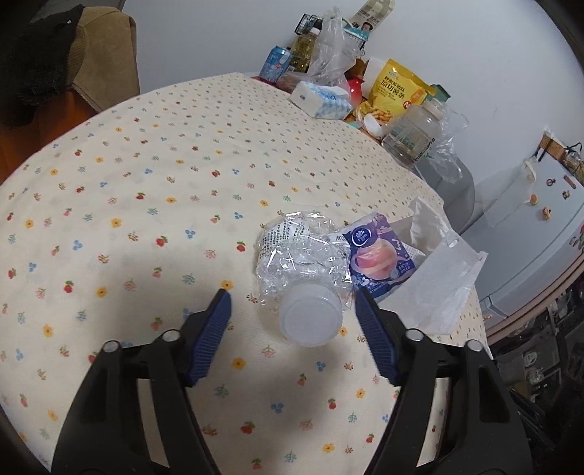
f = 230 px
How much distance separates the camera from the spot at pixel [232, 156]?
0.220 metres

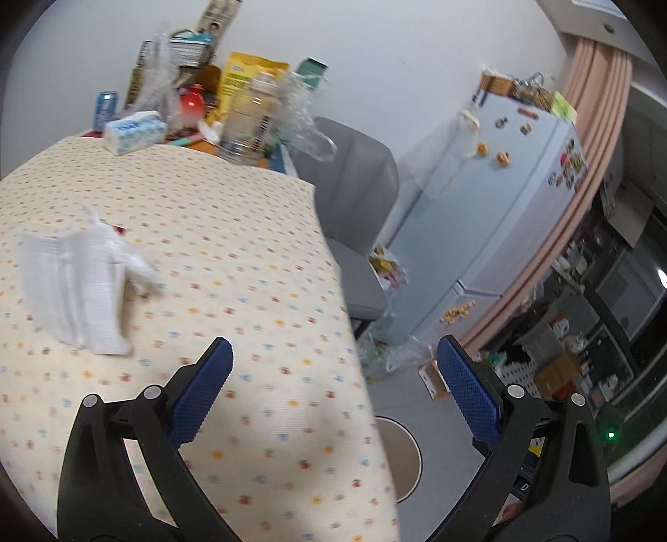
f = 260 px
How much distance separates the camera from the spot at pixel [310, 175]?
0.929 metres

